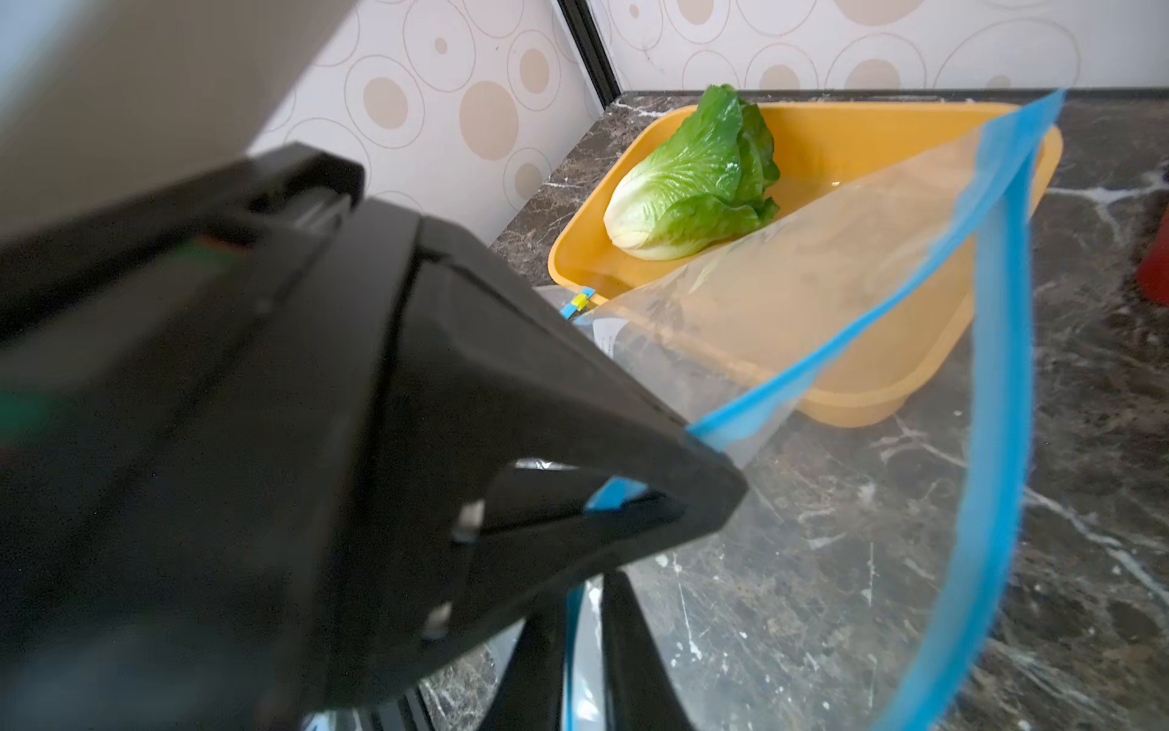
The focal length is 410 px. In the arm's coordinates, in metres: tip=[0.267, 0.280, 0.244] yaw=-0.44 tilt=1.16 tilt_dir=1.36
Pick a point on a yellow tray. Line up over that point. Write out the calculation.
Yellow tray: pixel (838, 141)
Where the gripper would land: (585, 595)
Gap right in the image ≈ 0.168 m
Gap up in the image ≈ 0.359 m
Image right, in the arm's axes = (cos(yaw), sin(yaw)) = (cos(-0.44), sin(-0.44)) = (0.905, -0.426)
Image up, in the arm's axes = (-sin(yaw), cos(yaw)) = (0.426, 0.905)
Move = gap right × image right + gap up × image up = 0.168 × (0.905, -0.426) + 0.359 × (0.426, 0.905) = (0.305, 0.253) m
New position = tip + move = (0.267, 0.280) + (0.305, 0.253) = (0.572, 0.533) m
Length of the move = √(0.305² + 0.253²) = 0.396 m
Lined up before the move (within 0.02 m)? 0.396 ≥ 0.02, so no
